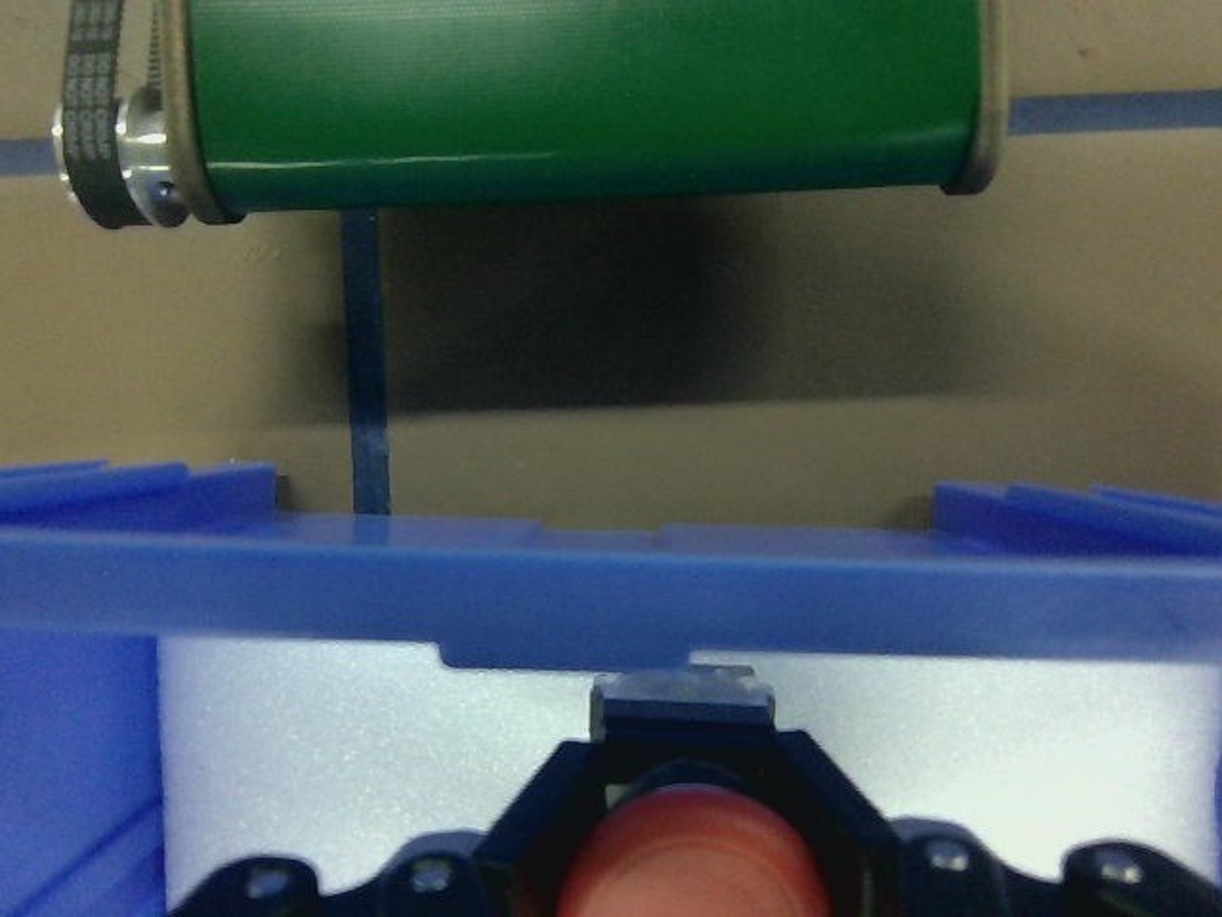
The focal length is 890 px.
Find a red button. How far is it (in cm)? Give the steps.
Position in the image: (684, 851)
Endpoints: (579, 851), (808, 851)
Size in the image = 808 - 579 = 229 px
Actual size ≈ 3.2 cm
Depth = focal length * actual size / size in the image = 890 * 3.2 / 229 = 12.4 cm
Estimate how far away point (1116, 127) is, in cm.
23.5
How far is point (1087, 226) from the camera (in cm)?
23.6
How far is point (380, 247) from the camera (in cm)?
24.1
